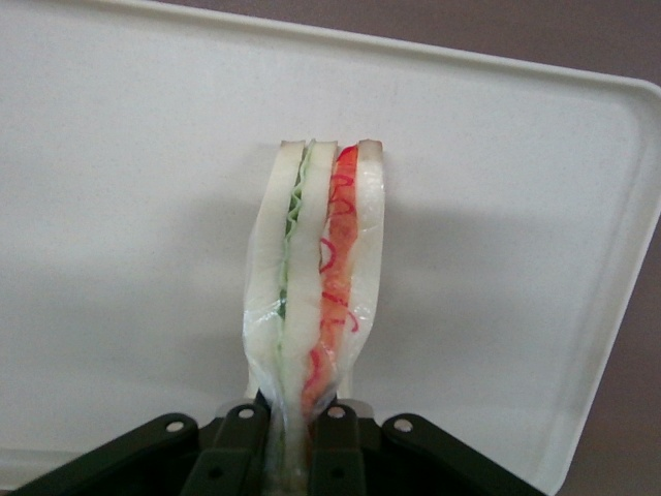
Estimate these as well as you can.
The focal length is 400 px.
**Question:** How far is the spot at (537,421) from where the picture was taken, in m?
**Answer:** around 0.251 metres

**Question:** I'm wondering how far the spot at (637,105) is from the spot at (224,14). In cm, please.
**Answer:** around 20.7 centimetres

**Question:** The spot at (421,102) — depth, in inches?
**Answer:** around 7.8 inches

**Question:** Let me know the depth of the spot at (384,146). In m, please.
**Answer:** around 0.202 metres

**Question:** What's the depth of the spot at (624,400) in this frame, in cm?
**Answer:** around 25.1 centimetres

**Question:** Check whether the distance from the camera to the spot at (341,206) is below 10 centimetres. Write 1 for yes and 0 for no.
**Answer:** 0

